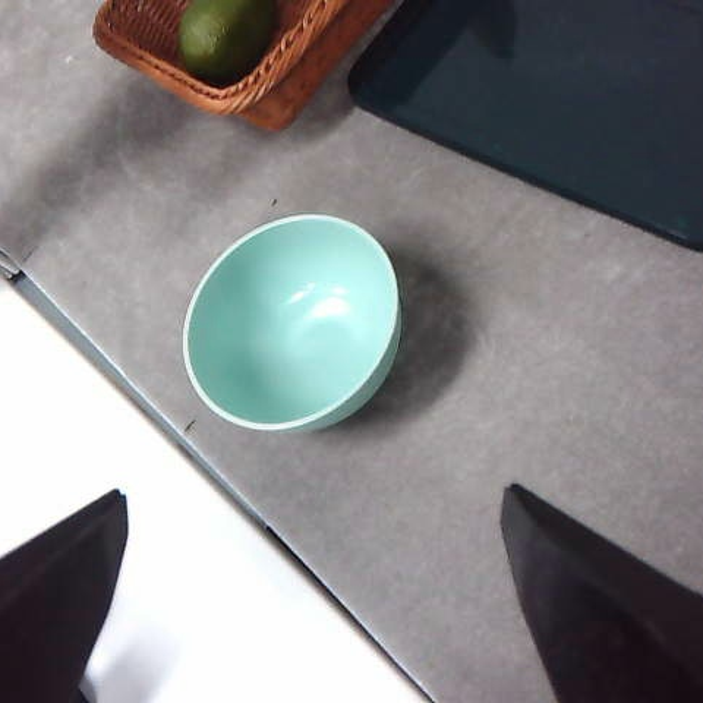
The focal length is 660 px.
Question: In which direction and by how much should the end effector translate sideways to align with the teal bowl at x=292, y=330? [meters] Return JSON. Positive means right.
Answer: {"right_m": -0.014}

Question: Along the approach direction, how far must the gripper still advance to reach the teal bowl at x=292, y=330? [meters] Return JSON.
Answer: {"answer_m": 0.265}

